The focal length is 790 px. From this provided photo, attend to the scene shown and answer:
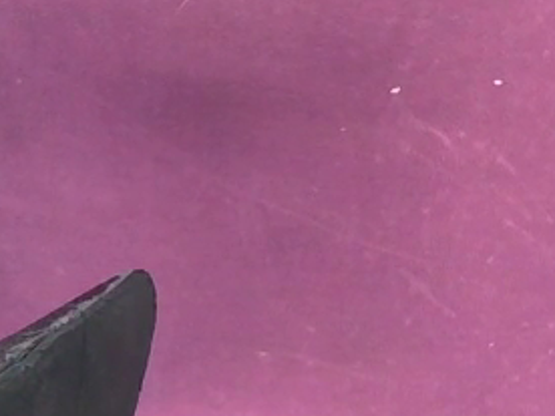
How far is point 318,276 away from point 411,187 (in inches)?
1.40

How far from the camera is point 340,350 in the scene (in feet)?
0.756

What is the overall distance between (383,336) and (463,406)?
38mm

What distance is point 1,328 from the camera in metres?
0.221

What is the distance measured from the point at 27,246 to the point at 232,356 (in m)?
0.062

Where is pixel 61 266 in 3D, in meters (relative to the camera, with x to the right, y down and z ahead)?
(-0.054, 0.015, 0.215)

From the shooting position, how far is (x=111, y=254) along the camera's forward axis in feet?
0.702

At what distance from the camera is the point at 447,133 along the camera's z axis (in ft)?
0.681

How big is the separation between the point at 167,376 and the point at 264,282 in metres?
0.038

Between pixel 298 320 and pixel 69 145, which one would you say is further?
pixel 298 320

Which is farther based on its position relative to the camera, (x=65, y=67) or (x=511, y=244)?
(x=511, y=244)

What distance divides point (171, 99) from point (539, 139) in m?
0.099

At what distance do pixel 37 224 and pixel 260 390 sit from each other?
77mm

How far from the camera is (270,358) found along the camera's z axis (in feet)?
0.753

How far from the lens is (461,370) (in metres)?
0.236

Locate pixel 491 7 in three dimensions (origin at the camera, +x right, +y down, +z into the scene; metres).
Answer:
(0.055, -0.052, 0.195)

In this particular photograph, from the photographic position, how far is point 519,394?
0.792 feet

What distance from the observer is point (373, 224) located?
0.709 ft

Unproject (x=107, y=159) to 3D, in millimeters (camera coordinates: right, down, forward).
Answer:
(-41, -12, 204)

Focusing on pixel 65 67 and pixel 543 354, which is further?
pixel 543 354

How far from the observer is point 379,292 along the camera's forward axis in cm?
22.4
